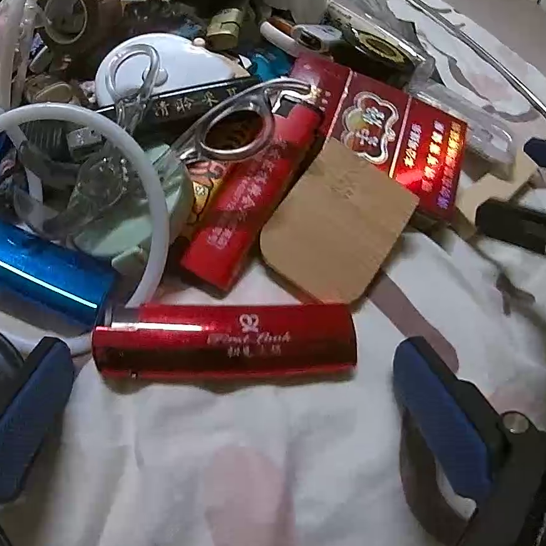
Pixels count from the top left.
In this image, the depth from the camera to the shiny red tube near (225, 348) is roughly 0.107m.
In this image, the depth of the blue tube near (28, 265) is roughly 0.115m.
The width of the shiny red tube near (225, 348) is 0.023m.
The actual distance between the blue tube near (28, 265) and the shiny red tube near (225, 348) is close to 0.070m.
